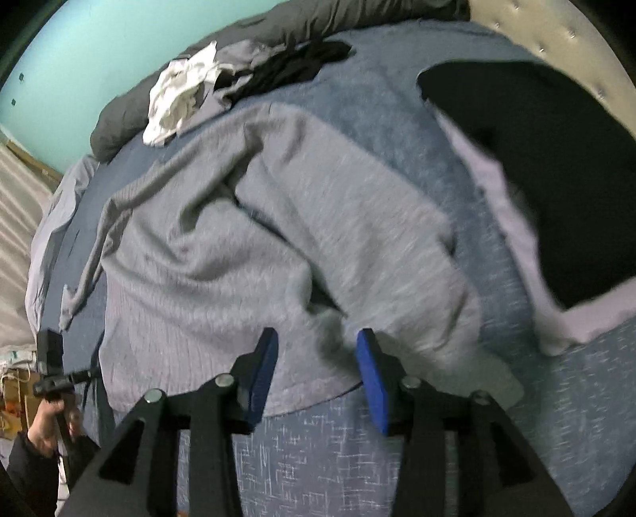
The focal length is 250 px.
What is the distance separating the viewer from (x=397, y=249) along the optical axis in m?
0.195

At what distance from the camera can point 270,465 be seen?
0.521ft

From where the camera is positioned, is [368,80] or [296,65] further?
[296,65]

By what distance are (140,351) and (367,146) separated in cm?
41.9

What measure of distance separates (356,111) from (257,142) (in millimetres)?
159

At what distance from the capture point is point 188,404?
0.209 ft

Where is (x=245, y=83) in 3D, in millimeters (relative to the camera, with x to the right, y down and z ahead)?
(-186, -483, 466)

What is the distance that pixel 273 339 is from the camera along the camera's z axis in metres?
0.111

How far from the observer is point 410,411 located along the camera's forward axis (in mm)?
63

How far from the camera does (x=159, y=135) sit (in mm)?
540

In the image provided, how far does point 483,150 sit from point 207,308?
1.043 ft

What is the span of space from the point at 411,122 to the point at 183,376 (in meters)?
0.425

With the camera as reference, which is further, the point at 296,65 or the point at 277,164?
the point at 296,65

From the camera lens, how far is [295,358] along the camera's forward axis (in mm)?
188

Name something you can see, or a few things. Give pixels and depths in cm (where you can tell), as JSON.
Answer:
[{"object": "dark grey duvet roll", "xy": [278, 28]}, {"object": "sweater", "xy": [238, 258], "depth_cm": 24.7}, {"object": "black garment", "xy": [536, 179]}]

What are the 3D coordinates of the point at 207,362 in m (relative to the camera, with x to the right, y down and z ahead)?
(-0.115, 0.094, 0.225)

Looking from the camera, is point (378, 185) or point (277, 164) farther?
point (277, 164)

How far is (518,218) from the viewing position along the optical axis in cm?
13.9
